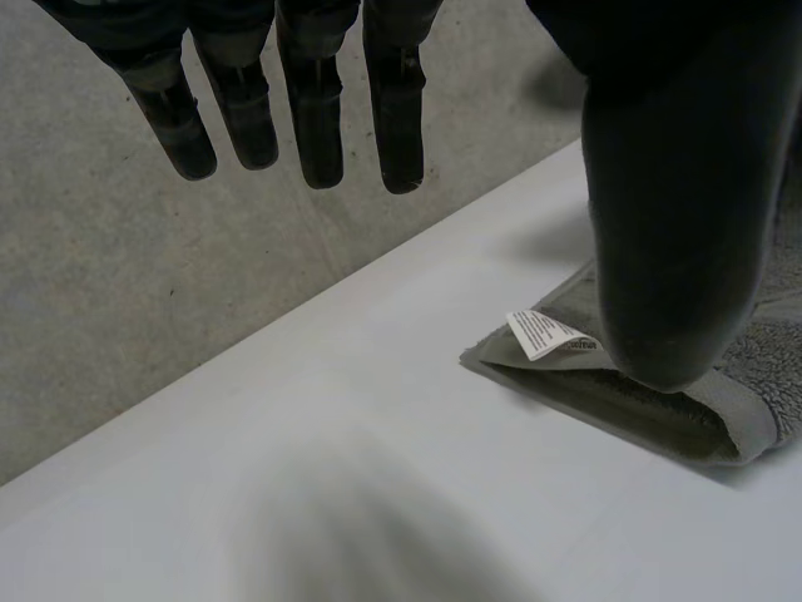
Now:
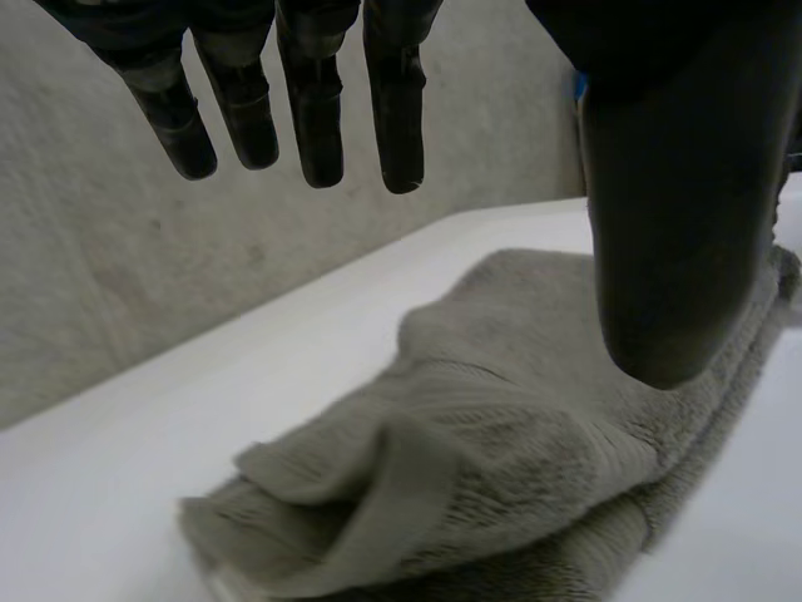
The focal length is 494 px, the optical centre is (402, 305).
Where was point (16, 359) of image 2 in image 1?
[267, 271]
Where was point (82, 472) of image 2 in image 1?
[345, 347]
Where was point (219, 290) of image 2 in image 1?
[405, 209]
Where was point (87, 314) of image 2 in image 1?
[309, 234]
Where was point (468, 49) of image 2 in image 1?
out of view
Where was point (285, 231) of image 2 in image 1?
[455, 151]
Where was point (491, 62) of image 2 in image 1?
out of view
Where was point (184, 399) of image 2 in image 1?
[404, 296]
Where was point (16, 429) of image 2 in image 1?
[274, 325]
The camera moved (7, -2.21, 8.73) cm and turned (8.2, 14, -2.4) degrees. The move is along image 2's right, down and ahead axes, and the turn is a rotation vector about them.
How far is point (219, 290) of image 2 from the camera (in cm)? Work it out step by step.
Same point in image 1: (405, 209)
Lens distortion: small
With the camera's turn undone = (405, 209) rotated by (-8.2, -14, 2.4) degrees = (286, 277)
Parallax in x = 286 − 219 = 67 px
Pixels from centre = 286 − 402 = -116 px
Depth = (focal length × move right − pixels from centre × move ahead) / parallax = (494 × 7 − (-116) × 8.73) / 67 = (3458 − (-1012.68)) / 67 = 4470.68 / 67 = 66.7 cm
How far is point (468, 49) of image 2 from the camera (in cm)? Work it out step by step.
Same point in image 1: out of view, so can't triangulate
Depth by eye ≈ 101.2 cm
